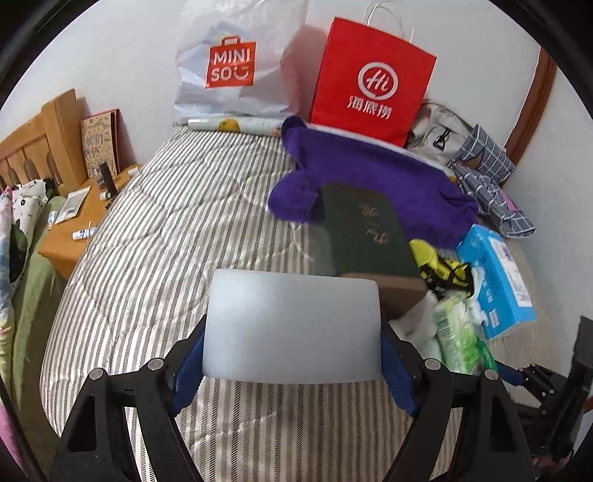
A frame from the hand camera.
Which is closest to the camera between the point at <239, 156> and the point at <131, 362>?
point at <131, 362>
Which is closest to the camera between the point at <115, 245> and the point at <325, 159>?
point at <115, 245>
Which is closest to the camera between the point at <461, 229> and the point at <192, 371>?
point at <192, 371>
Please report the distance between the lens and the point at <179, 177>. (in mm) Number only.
279
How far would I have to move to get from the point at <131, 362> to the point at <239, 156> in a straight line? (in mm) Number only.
317
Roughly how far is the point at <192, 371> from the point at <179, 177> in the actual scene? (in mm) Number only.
285
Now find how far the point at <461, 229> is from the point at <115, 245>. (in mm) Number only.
451
